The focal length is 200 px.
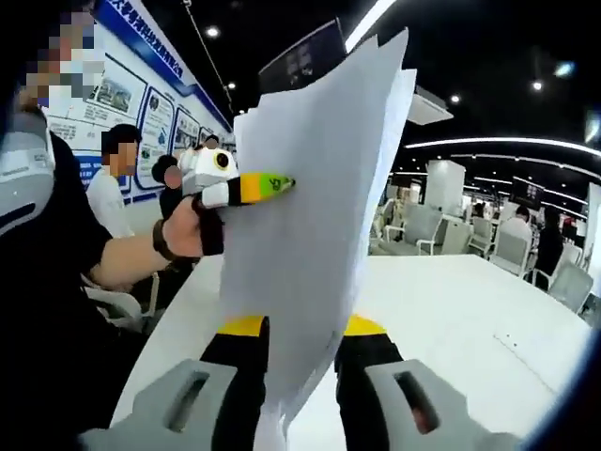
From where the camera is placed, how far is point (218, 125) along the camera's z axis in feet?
12.356

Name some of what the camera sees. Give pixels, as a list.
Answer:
- desk [470,318]

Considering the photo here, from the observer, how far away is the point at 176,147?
6.889ft

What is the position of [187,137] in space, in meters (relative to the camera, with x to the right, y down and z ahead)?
(-1.705, -1.354, 2.388)

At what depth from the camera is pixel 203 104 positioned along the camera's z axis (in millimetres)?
2640

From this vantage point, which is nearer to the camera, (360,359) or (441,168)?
(360,359)

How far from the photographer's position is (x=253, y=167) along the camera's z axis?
0.210 metres

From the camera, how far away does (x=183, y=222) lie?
0.236 metres

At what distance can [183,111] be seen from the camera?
6.657 feet

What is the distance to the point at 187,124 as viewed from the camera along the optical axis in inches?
89.24

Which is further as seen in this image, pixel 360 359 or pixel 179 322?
pixel 179 322

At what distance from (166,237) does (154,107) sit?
2.146m

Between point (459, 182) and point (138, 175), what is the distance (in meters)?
6.900

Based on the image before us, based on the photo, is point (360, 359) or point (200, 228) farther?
point (200, 228)

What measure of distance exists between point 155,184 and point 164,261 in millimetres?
2123

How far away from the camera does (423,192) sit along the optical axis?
480.7 centimetres

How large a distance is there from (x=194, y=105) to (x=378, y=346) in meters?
3.447

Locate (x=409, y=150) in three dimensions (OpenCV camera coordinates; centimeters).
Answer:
(302.5, -213.6, 458.3)
